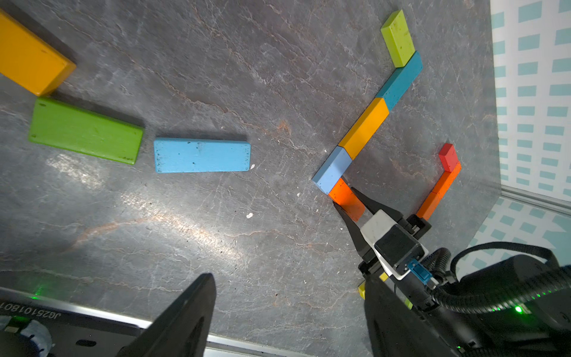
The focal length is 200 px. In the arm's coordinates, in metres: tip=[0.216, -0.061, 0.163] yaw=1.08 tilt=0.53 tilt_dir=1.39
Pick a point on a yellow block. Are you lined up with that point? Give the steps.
Yellow block: pixel (375, 113)
Going straight down, the gripper lands at: (220, 181)
Offset right in the picture ≈ 0.219 m
Offset up in the picture ≈ 0.065 m
Picture right, in the arm's axes = (cos(yaw), sin(yaw)) = (cos(1.08), sin(1.08)) = (0.471, 0.882)
Picture up, in the arm's axes = (-sin(yaw), cos(yaw)) = (-0.882, 0.471)
Move = offset right × picture right + offset up × picture up = 0.219 × (0.471, 0.882) + 0.065 × (-0.882, 0.471) = (0.046, 0.224) m
Goal = tip + move = (0.216, -0.061) + (0.046, 0.224) = (0.262, 0.163) m
Distance to move = √(0.046² + 0.224²) = 0.229 m
Lined up (within 0.02 m)? 0.229 ≥ 0.02, so no
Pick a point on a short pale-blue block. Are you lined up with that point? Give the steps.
Short pale-blue block: pixel (181, 155)
Going straight down, the gripper lands at: (220, 181)
Offset right in the picture ≈ -0.034 m
Offset up in the picture ≈ 0.035 m
Picture right, in the arm's axes = (cos(yaw), sin(yaw)) = (cos(1.08), sin(1.08)) = (0.471, 0.882)
Picture up, in the arm's axes = (-sin(yaw), cos(yaw)) = (-0.882, 0.471)
Move = offset right × picture right + offset up × picture up = -0.034 × (0.471, 0.882) + 0.035 × (-0.882, 0.471) = (-0.047, -0.014) m
Goal = tip + move = (0.216, -0.061) + (-0.047, -0.014) = (0.169, -0.075) m
Distance to move = √((-0.047)² + (-0.014)²) = 0.049 m
Lined up (within 0.02 m)? 0.049 ≥ 0.02, so no
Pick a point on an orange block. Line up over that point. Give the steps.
Orange block: pixel (342, 194)
Going straight down, the gripper lands at: (220, 181)
Offset right in the picture ≈ 0.171 m
Offset up in the picture ≈ -0.044 m
Picture right, in the arm's axes = (cos(yaw), sin(yaw)) = (cos(1.08), sin(1.08)) = (0.471, 0.882)
Picture up, in the arm's axes = (-sin(yaw), cos(yaw)) = (-0.882, 0.471)
Move = offset right × picture right + offset up × picture up = 0.171 × (0.471, 0.882) + (-0.044) × (-0.882, 0.471) = (0.119, 0.130) m
Goal = tip + move = (0.216, -0.061) + (0.119, 0.130) = (0.335, 0.069) m
Distance to move = √(0.119² + 0.130²) = 0.176 m
Already lined up (within 0.02 m)? 0.176 ≥ 0.02, so no
